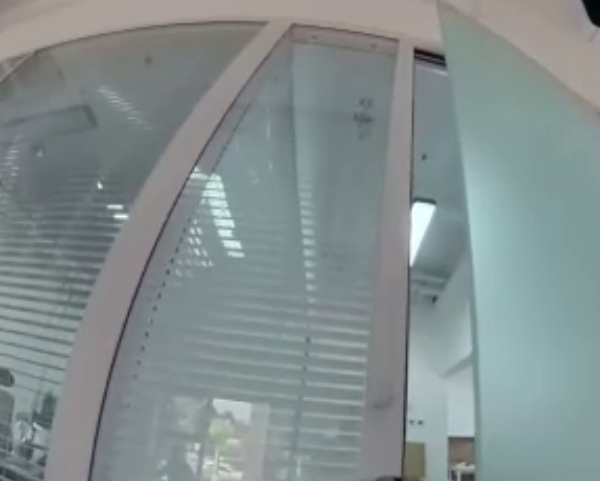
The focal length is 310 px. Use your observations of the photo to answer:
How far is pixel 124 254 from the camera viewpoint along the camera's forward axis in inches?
21.98

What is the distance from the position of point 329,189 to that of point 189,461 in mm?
522

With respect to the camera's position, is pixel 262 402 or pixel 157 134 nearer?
pixel 262 402

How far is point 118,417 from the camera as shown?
41.5cm

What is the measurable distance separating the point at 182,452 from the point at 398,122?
80.1 cm

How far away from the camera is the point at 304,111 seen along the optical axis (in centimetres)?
80.3

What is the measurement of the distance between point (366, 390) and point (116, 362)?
38.3 centimetres

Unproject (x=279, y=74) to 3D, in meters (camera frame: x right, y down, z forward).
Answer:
(-0.076, -0.474, 0.922)

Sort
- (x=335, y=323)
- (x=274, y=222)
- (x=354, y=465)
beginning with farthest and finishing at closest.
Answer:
(x=274, y=222) > (x=335, y=323) > (x=354, y=465)

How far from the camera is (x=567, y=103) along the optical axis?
974mm

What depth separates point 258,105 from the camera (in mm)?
823

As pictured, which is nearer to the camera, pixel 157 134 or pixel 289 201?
pixel 289 201

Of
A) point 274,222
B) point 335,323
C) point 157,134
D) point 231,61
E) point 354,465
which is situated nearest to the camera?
point 354,465

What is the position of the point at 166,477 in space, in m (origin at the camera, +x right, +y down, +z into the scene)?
(-0.209, 0.307, 0.366)

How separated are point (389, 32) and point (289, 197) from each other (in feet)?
2.95

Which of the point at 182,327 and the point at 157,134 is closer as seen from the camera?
the point at 182,327

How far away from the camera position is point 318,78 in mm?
905

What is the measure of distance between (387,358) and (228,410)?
24.3 cm

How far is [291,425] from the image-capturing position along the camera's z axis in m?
0.40

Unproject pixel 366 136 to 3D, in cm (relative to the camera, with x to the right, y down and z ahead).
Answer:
(14.4, -24.4, 73.5)

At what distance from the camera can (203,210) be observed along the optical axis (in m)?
0.62

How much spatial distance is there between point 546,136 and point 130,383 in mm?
1243

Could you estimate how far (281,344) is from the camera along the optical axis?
466 millimetres
